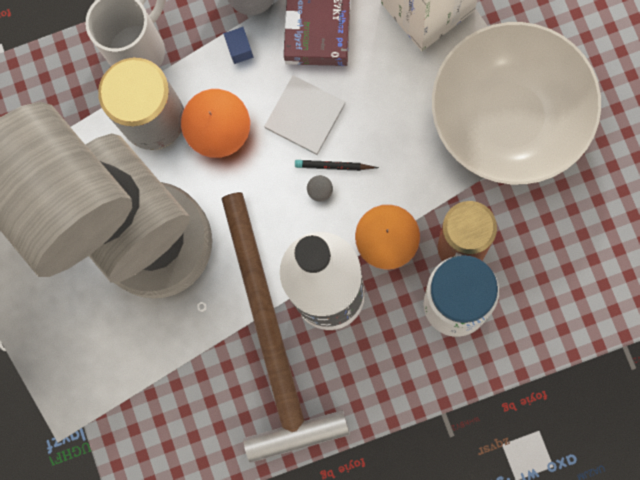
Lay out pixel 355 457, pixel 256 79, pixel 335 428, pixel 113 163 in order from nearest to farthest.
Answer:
pixel 113 163 → pixel 335 428 → pixel 256 79 → pixel 355 457

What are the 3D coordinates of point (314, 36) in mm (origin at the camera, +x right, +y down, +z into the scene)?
(-6, -226, 1292)

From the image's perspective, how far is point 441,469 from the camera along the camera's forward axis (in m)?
1.938

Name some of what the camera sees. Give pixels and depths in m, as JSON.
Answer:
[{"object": "hammer", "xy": [273, 351], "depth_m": 1.239}, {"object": "ball", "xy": [319, 188], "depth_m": 1.262}]

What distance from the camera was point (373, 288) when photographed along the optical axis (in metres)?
1.271

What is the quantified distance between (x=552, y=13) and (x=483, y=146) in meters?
0.175

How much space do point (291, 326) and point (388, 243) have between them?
0.485 ft

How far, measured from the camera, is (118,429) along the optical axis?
1261 mm

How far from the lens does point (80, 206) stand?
0.887m

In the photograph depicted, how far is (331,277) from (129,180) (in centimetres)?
20.2

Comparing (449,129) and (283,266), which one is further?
(449,129)

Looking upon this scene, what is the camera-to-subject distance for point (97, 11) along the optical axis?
4.107 ft

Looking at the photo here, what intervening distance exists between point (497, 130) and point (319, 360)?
321 mm

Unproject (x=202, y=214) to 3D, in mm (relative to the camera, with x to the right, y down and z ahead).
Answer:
(-128, -28, 1261)

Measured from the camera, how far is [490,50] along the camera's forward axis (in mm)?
1279

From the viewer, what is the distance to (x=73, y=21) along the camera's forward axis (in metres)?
2.108

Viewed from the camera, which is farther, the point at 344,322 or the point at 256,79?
the point at 256,79

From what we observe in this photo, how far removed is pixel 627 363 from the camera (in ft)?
6.397
